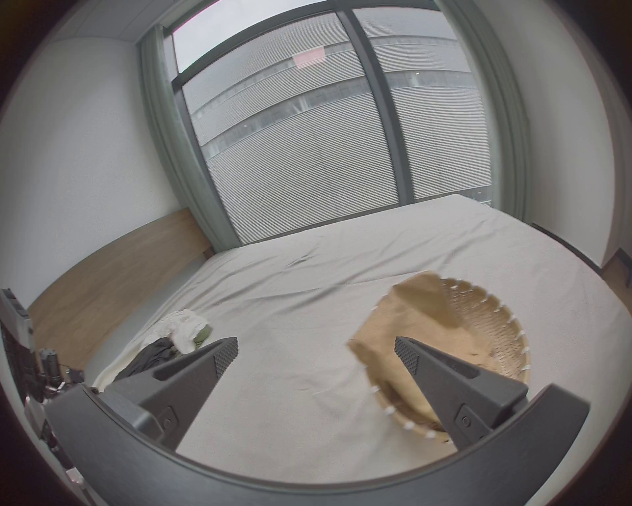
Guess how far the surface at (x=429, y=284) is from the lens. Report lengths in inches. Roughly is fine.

12 inches

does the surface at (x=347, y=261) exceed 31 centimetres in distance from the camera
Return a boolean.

true

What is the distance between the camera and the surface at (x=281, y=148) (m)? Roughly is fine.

1.09 metres

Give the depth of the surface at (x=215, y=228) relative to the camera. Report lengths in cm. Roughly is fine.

126 centimetres

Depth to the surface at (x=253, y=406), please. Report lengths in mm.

265 millimetres

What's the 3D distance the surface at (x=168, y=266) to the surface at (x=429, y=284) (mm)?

1378 millimetres

